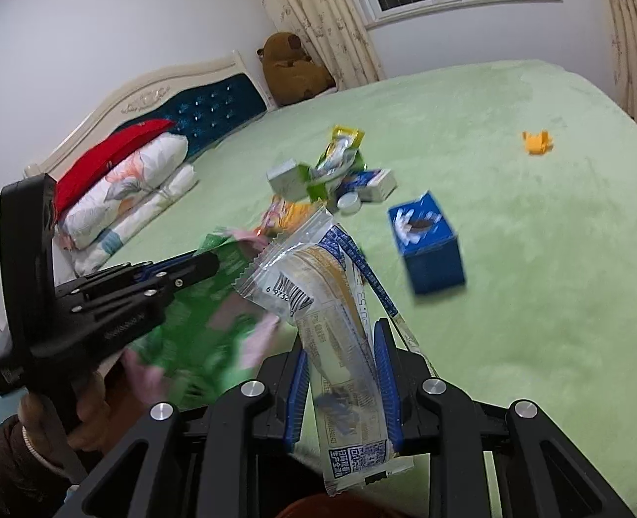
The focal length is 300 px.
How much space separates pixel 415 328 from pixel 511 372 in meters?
0.09

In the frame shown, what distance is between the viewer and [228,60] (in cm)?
186.3

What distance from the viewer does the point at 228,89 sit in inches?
73.61

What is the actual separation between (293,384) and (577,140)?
54.0 cm

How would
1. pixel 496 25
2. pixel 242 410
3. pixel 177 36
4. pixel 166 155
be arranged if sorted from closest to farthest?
pixel 242 410, pixel 166 155, pixel 496 25, pixel 177 36

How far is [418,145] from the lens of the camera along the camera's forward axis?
53.7 cm

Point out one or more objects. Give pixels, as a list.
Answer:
- clear wrapper (327, 305)

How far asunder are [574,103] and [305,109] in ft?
4.64

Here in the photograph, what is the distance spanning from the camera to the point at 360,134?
0.43m

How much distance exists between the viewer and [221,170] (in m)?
1.15

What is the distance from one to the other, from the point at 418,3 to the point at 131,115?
2.10 m

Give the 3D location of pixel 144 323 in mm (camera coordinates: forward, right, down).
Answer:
(135, -90, 33)

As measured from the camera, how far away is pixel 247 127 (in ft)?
6.34

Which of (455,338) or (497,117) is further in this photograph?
(497,117)

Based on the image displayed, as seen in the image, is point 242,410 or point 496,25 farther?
point 496,25

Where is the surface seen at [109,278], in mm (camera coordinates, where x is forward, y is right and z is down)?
(189, -158, 14)

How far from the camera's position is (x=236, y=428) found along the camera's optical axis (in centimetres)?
6.3

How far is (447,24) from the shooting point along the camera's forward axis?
150.1 cm
